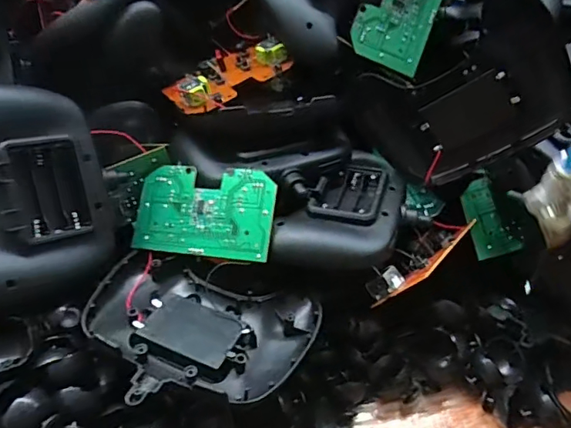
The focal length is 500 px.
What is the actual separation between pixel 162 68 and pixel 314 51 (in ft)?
0.370

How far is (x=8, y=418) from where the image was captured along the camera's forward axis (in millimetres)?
239

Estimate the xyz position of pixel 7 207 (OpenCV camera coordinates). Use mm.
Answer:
(-147, -3, 264)

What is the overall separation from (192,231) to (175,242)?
1.3 cm

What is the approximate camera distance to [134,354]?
0.253 m

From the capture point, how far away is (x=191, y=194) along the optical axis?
31.1 cm

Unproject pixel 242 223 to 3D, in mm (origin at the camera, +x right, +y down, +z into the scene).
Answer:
(-26, 6, 296)

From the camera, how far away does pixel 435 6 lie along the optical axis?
0.364m

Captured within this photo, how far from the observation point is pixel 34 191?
27.8 centimetres

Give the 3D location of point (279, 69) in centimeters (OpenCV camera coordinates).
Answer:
(-0.4, -10.2, 35.0)

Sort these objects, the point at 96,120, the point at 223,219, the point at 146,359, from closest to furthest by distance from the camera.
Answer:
the point at 146,359, the point at 223,219, the point at 96,120

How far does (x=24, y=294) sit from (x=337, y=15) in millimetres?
266

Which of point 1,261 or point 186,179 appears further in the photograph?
point 186,179

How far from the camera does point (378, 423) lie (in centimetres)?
29.9

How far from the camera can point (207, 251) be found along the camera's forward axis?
300mm

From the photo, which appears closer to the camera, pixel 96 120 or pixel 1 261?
pixel 1 261

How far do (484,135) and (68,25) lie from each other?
277 millimetres

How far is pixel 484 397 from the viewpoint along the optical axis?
306mm

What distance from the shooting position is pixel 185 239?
30.5 cm

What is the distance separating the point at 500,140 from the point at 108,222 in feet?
0.827

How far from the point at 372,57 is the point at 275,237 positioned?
159 millimetres

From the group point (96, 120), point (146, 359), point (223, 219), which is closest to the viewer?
point (146, 359)

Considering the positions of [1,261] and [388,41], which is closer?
[1,261]
